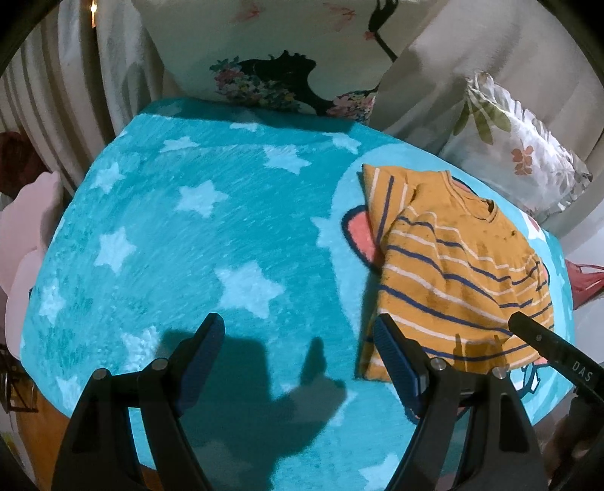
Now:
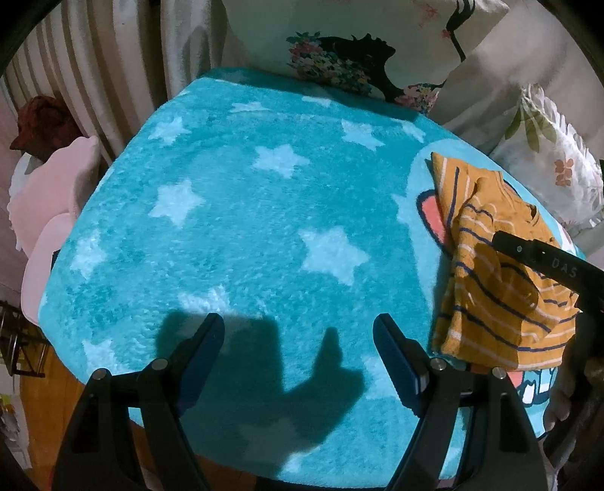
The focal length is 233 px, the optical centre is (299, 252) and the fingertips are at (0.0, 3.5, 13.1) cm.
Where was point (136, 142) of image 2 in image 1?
[81, 192]
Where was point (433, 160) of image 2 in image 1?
[363, 172]
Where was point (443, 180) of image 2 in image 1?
[373, 193]
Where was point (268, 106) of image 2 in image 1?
[195, 140]
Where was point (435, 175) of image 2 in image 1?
[365, 189]
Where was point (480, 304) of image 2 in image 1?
[412, 323]
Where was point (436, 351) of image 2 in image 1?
[361, 376]
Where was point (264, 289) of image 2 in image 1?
[187, 327]
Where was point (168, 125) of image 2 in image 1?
[106, 172]
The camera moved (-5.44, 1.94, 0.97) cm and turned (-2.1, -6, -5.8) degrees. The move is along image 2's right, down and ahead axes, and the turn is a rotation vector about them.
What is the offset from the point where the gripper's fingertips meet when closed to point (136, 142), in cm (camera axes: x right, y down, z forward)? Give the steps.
In image 1: (81, 192)
Lens distortion: noticeable, but triangulation still works here
With the camera's turn undone = (81, 192) rotated by (2.1, 6, 5.8) degrees = (128, 169)
Parallax in y = 169 − 142 = 27 px
Pixels from centre = 169 − 252 = -83 px
Depth = (focal length × move down − pixels from centre × move ahead) / parallax = (233 × 1.94 − (-83) × 0.97) / 27 = (452.02 − (-80.51)) / 27 = 532.53 / 27 = 19.7 cm
Right of the camera ≈ -18.8 cm
Down from the camera ≈ -12.7 cm
From the fingertips = (right, down, depth) − fingertips = (-18.8, -12.7, 19.7) − (0.0, 3.5, 13.1) = (-18.8, -16.2, 6.6) cm
Between the fingers? no
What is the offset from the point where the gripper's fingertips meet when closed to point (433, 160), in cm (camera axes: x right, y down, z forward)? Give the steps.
In image 1: (363, 172)
Lens distortion: too large to triangulate
Estimated depth ≈ 24.2 cm
Right of the camera ≈ 16.9 cm
Down from the camera ≈ -11.7 cm
From the fingertips = (right, down, depth) − fingertips = (16.9, -11.7, 24.2) − (0.0, 3.5, 13.1) = (16.9, -15.2, 11.1) cm
Between the fingers? no
